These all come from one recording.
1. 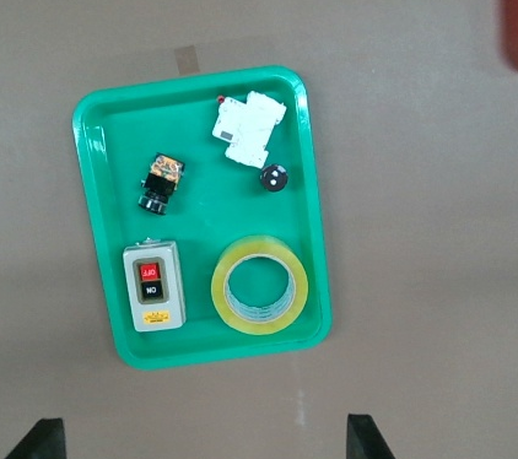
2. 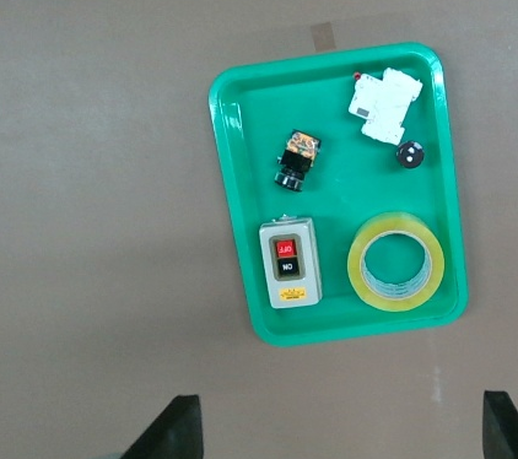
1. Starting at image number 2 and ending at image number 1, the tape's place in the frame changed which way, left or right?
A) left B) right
A)
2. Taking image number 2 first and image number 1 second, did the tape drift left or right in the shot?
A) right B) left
B)
